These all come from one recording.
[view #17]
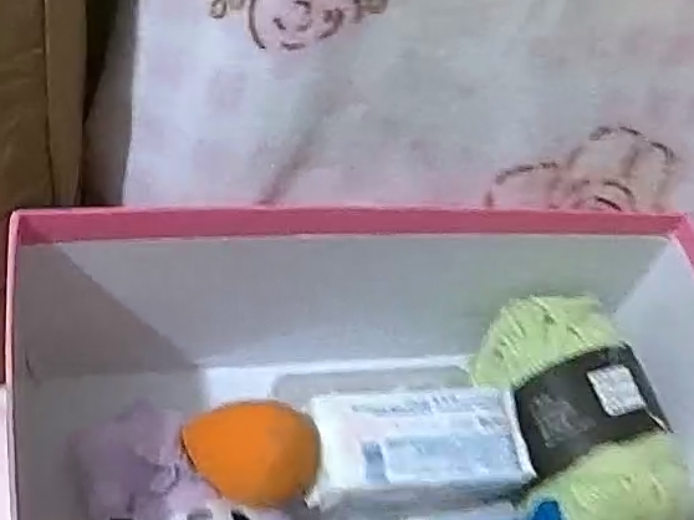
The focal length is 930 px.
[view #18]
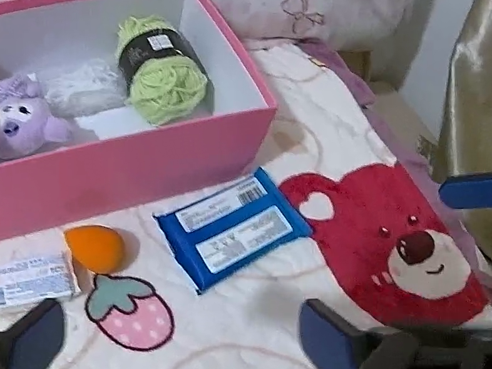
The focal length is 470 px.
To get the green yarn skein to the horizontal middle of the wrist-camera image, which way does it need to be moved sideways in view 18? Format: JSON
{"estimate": "right"}
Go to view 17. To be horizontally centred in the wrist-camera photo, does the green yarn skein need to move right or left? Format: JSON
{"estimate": "left"}
